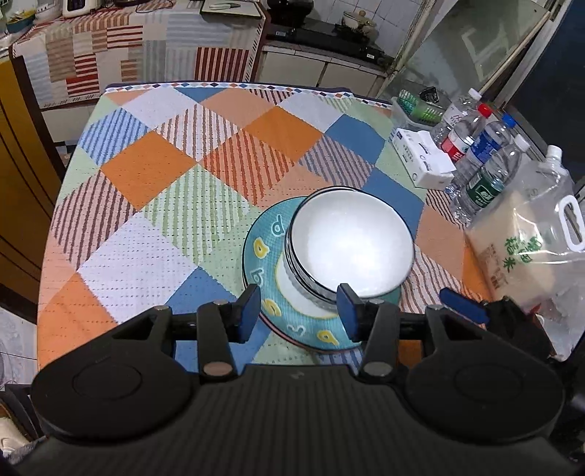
Depth reading at the surface at 141,261, in centimetres? Round it. Leave out the unit. -> 29
I'd like the distance from the camera to the desk @ 153,190. In centimetres, please. Round it. Leave out the unit. -> 35
If I'm looking through this camera, how far away is the surface at 151,150, in centimetres? Round it. Leave out the unit. -> 39
How far does the surface at 412,72 lie from the point of view of this shot, in centimetres? Round it. Leave out the unit. -> 106
Need the farther of the surface at 186,108 and the surface at 101,248 from the camera. -> surface at 186,108
How far apart are the surface at 440,20 and the surface at 68,174 in real space, point to point, in centimetres? Round it. Leave out the unit. -> 143
The surface at 68,174 closer than 50 cm to the lens? Return a boolean. -> True
So how far is the desk @ 153,190 from the surface at 141,261, in centimetres? Round it. Leave out the unit. -> 11
